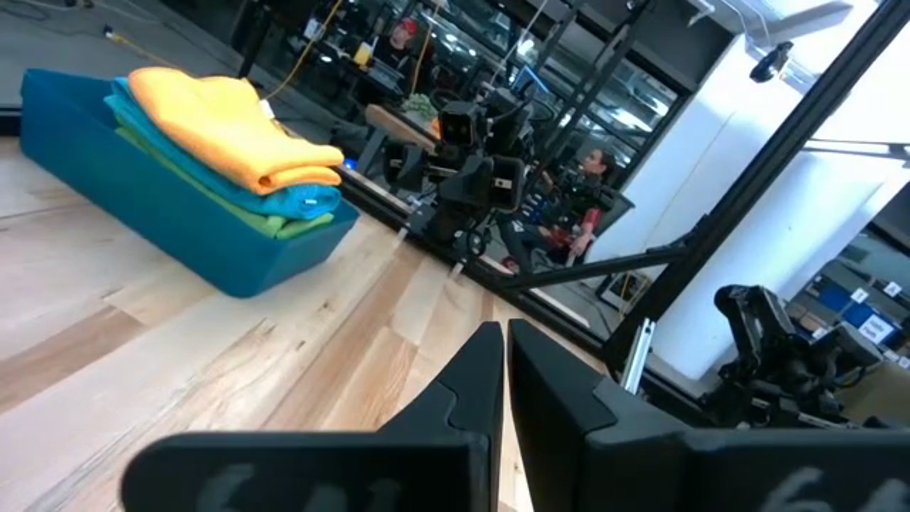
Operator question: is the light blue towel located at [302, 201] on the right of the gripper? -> No
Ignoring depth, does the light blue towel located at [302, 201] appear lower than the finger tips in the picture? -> No
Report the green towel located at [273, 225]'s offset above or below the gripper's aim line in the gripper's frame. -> 5.2 cm down
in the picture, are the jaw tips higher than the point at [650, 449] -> Yes
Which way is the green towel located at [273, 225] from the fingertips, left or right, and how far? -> 17.3 cm to the left
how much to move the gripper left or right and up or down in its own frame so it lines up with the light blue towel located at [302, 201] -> 15.8 cm to the left, then 3.9 cm down
